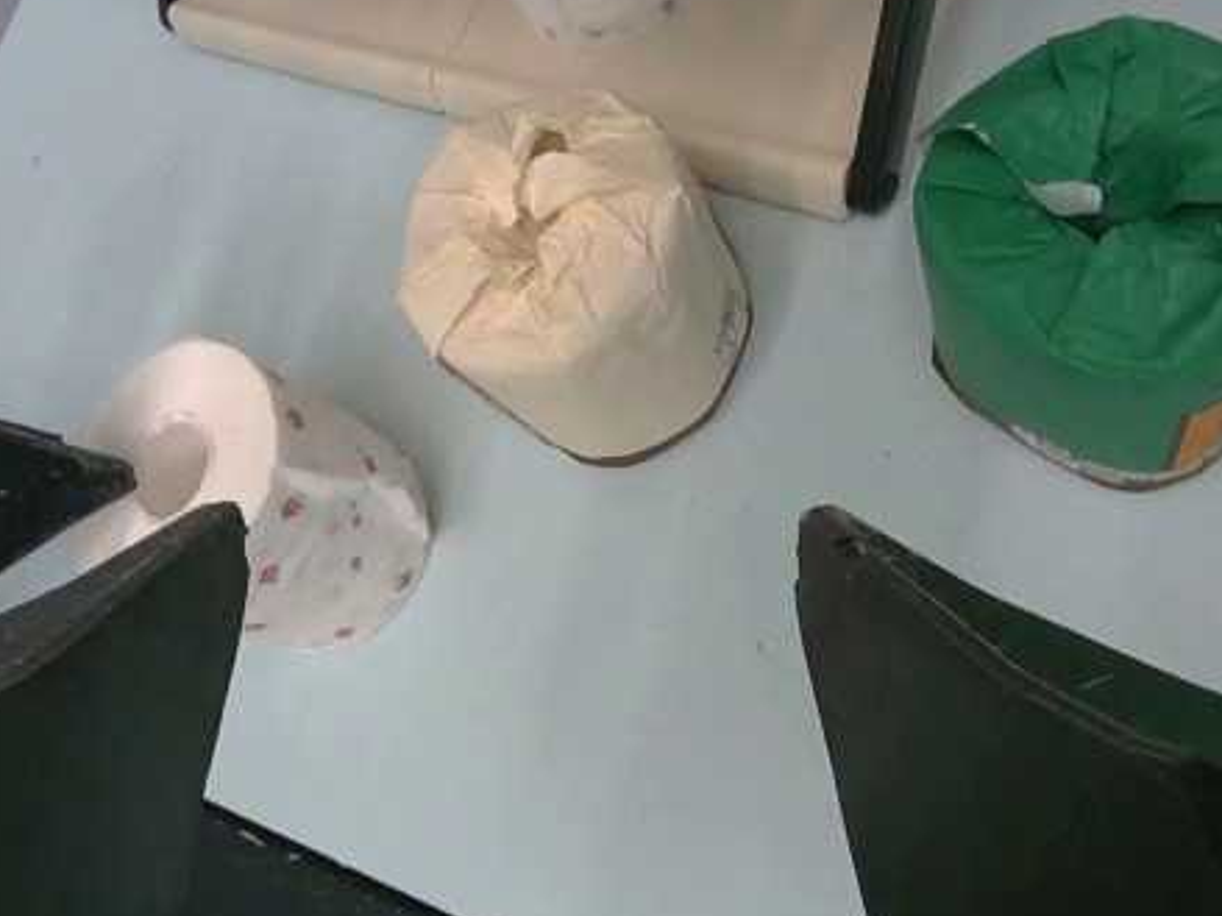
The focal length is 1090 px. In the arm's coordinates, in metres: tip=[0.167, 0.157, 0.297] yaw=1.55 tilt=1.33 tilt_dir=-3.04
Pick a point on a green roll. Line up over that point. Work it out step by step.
Green roll: at (1139, 204)
Where the gripper would land: (891, 744)
Error right in the picture ~ 0.104 m
Error up in the picture ~ 0.127 m
Picture right, in the arm's axes = (cos(yaw), sin(yaw)) = (cos(1.55), sin(1.55)) = (0.021, 1.000)
Picture up, in the arm's axes = (-sin(yaw), cos(yaw)) = (-1.000, 0.021)
Move = error right * picture right + error up * picture up = 0.104 * (0.021, 1.000) + 0.127 * (-1.000, 0.021) = (-0.125, 0.107) m
New position = tip + move = (0.167, 0.157) + (-0.125, 0.107) = (0.042, 0.264) m
Distance to move = sqrt((-0.125)**2 + 0.107**2) = 0.165 m
Lined up already (within 0.02 m)? 0.165 >= 0.02, so no
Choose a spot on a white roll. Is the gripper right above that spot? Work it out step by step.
White roll: at (212, 430)
Where the gripper would land: (891, 744)
Error right in the picture ~ -0.214 m
Error up in the picture ~ 0.117 m
Picture right, in the arm's axes = (cos(yaw), sin(yaw)) = (cos(1.55), sin(1.55)) = (0.021, 1.000)
Picture up, in the arm's axes = (-sin(yaw), cos(yaw)) = (-1.000, 0.021)
Move = error right * picture right + error up * picture up = -0.214 * (0.021, 1.000) + 0.117 * (-1.000, 0.021) = (-0.121, -0.212) m
New position = tip + move = (0.167, 0.157) + (-0.121, -0.212) = (0.046, -0.055) m
Distance to move = sqrt((-0.121)**2 + (-0.212)**2) = 0.244 m
Lined up (within 0.02 m)? 0.244 >= 0.02, so no
